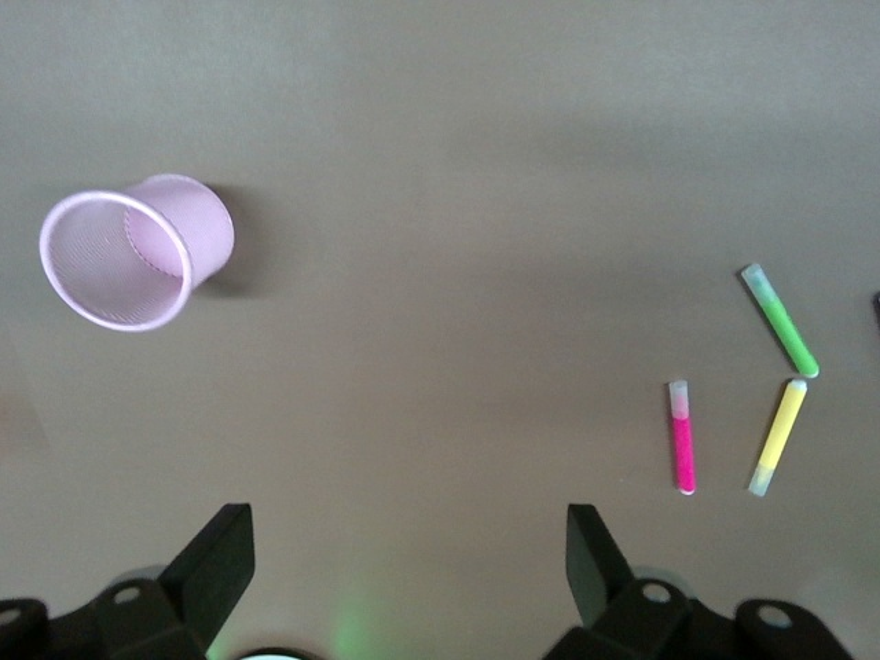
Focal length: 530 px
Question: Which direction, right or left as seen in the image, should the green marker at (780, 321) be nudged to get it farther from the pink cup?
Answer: right

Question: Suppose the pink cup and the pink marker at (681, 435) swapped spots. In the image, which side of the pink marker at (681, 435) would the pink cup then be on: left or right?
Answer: right

